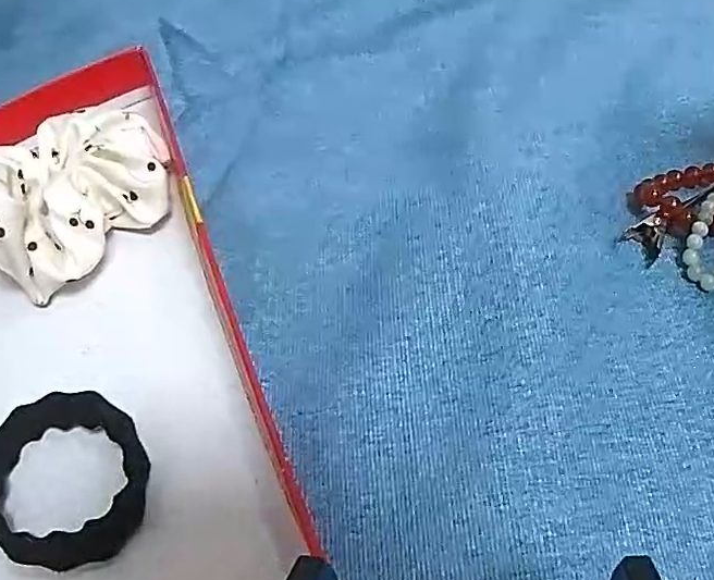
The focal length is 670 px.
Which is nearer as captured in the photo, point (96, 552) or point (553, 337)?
point (96, 552)

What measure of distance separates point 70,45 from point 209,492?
0.33 meters

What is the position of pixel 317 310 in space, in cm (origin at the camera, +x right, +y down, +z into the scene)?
(-1.3, 0.6, 21.5)

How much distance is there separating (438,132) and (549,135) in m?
0.04

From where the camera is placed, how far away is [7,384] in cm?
20.6

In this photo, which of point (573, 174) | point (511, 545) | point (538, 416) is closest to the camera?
point (511, 545)

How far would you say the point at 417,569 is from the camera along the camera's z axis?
15.7cm

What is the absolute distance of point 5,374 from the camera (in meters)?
0.21

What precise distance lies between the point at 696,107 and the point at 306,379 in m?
0.21

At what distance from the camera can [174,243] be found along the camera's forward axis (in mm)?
236

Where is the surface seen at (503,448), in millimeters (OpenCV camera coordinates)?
(39, 43, 174)

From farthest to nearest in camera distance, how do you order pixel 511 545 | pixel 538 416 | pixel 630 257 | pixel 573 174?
pixel 573 174
pixel 630 257
pixel 538 416
pixel 511 545

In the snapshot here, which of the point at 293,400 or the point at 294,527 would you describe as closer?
the point at 294,527

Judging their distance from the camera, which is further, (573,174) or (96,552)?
(573,174)

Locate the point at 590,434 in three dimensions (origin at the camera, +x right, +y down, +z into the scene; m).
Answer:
(0.064, 0.039, 0.173)

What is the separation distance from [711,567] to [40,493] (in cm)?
19.0

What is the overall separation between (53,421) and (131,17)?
28.6 cm

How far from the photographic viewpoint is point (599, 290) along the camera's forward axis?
0.670 ft

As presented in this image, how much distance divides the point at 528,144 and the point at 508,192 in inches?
1.21

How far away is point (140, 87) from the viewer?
303mm

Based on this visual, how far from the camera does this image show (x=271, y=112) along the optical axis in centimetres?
29.3

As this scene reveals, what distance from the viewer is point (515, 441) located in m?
0.17

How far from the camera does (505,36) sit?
0.31 meters
